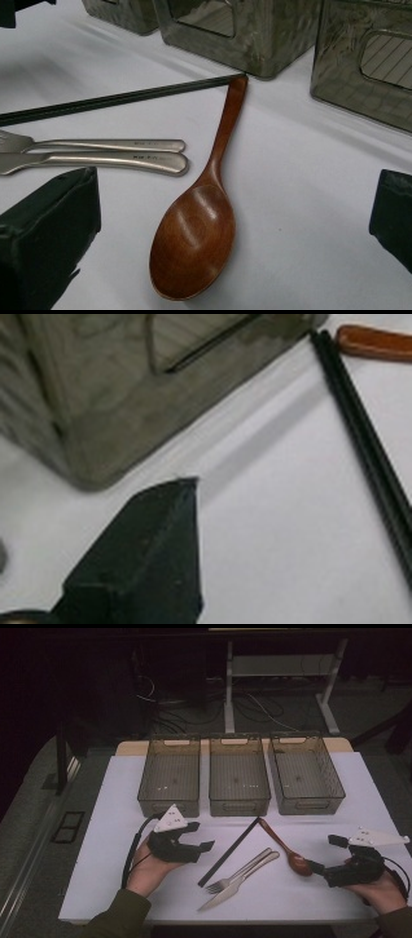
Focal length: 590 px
Question: Compare the long black chopsticks at [410, 552] with the surface at [291, 361]: which one is closer to the camera?
Answer: The long black chopsticks at [410, 552]

Question: For the surface at [50, 555] and the surface at [106, 571], how much farther from the camera is the first? (Unit: centimetres)
Answer: Approx. 12.6 cm

Question: How far does the surface at [243, 493] lie from the point of view of this shot? (Unit: centimetres)
Answer: Approx. 21.2 cm

Question: Measure how far the surface at [108, 482] and the surface at [50, 555] are from each other. (Unit: centimetres)
Answer: Approx. 3.2 cm

Question: Find the depth of the surface at [108, 482]. (Unit: centimetres)
Answer: Approx. 21.5 cm

Question: If I drew a straight line from the surface at [106, 571] to the long black chopsticks at [410, 552], how long would it be? (Unit: centimetres)
Answer: Approx. 13.9 cm

Question: How far is the surface at [243, 493] located from the surface at [316, 544]? (Unit: centimetres)
Answer: Approx. 3.3 cm

Question: How far into the scene is the surface at [316, 544], counting from the camera? (Unit: centimetres)
Answer: Approx. 19.5 cm

